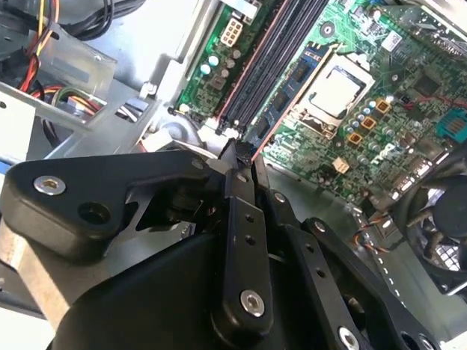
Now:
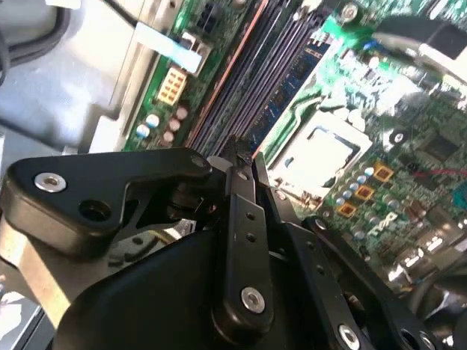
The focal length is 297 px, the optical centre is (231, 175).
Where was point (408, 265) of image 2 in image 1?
[402, 189]
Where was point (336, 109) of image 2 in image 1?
[348, 54]
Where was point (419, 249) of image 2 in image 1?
[411, 176]
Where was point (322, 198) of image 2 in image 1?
[336, 128]
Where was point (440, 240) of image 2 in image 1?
[427, 166]
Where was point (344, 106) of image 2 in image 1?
[354, 51]
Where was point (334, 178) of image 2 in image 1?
[345, 110]
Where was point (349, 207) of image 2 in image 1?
[357, 135]
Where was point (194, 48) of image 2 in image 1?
[250, 2]
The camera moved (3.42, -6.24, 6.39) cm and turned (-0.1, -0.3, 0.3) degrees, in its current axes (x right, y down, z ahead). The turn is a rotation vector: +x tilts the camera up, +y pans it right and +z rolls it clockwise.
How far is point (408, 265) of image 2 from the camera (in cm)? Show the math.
Same point in image 1: (402, 189)
Lens distortion: small
Corrected for the turn = (402, 189) rotated by (0.1, 0.3, -0.3) degrees = (404, 188)
Shift in y = 188 − 265 = -77 px
Pixels from centre = 188 − 175 = 13 px
Depth = (focal length × move down − pixels from centre × move ahead) / shift = (297 × (-6.24) − 13 × 6.39) / (-77) = (-1853.28 − 83.07) / (-77) = -1936.35 / (-77) = 25.1 cm
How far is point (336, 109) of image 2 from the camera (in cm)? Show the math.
Same point in image 1: (348, 54)
Lens distortion: small
Corrected for the turn = (348, 54) rotated by (0.1, 0.3, -0.3) degrees = (349, 53)
Shift in y = 53 − 109 = -56 px
Pixels from centre = 53 − 175 = -122 px
Depth = (focal length × move down − pixels from centre × move ahead) / shift = (297 × (-6.24) − (-122) × 6.39) / (-56) = (-1853.28 − (-779.58)) / (-56) = -1073.7 / (-56) = 19.2 cm
